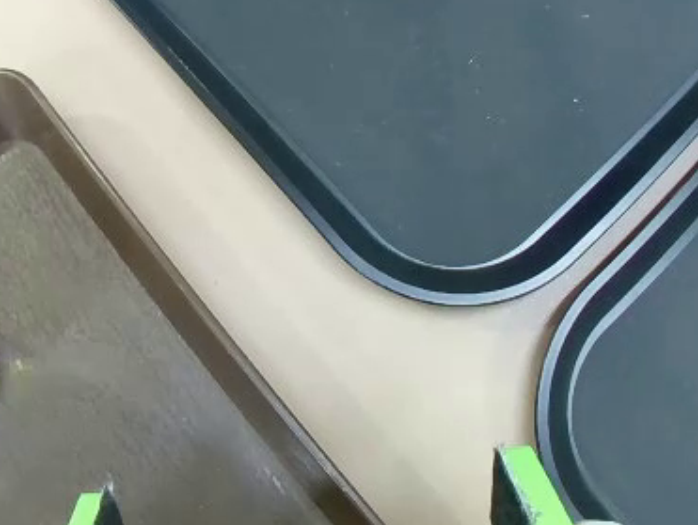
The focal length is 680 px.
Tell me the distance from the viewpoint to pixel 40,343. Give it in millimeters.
249
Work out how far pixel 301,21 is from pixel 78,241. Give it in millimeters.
126
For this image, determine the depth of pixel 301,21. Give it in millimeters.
262
